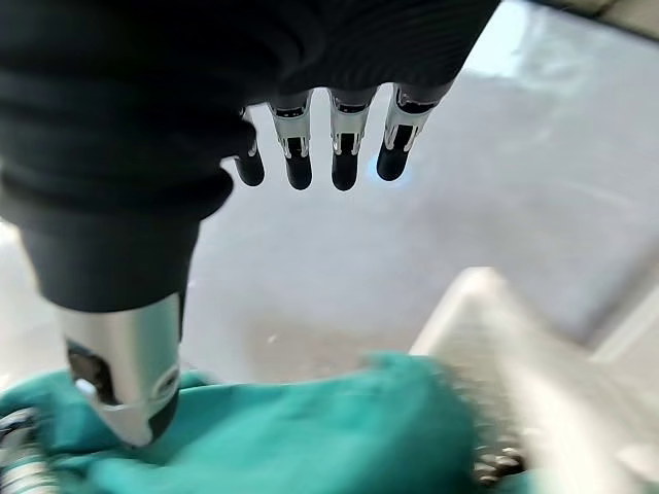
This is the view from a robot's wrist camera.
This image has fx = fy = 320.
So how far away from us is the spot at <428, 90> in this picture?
0.093 m
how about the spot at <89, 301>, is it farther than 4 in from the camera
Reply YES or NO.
NO
